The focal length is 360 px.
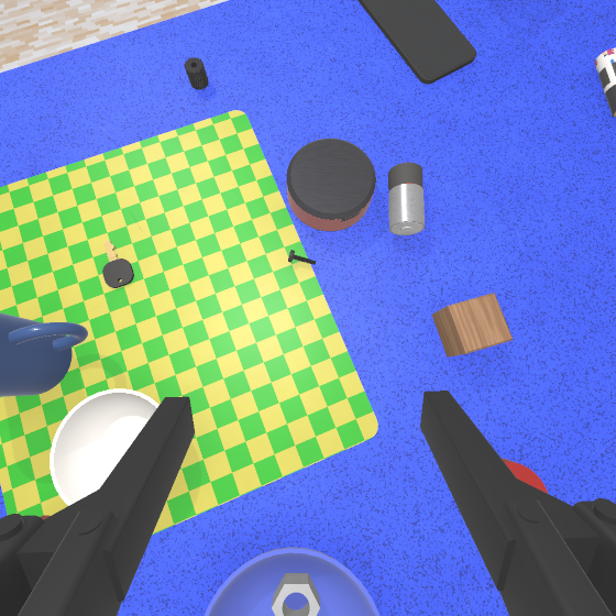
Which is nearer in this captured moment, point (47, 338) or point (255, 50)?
point (47, 338)

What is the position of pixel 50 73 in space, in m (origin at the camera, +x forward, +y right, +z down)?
(0.393, -0.282, -0.257)

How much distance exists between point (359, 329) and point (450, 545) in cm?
19.8

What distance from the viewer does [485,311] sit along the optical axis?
0.996 feet

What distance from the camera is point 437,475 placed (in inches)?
12.44

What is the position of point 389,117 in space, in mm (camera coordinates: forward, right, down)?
(390, 89, -208)

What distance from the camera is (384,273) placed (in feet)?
1.160

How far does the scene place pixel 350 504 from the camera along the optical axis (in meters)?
0.310

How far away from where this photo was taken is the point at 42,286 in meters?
0.343

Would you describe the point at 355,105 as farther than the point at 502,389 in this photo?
Yes

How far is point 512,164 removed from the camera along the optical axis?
38.2 centimetres

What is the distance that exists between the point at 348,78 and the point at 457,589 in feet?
1.658

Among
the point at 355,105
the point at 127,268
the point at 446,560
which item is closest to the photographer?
the point at 446,560

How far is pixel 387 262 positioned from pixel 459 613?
1.002 ft

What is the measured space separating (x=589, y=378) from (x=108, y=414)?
1.437ft

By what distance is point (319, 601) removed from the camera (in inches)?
11.10

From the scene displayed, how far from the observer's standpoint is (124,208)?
0.361 meters
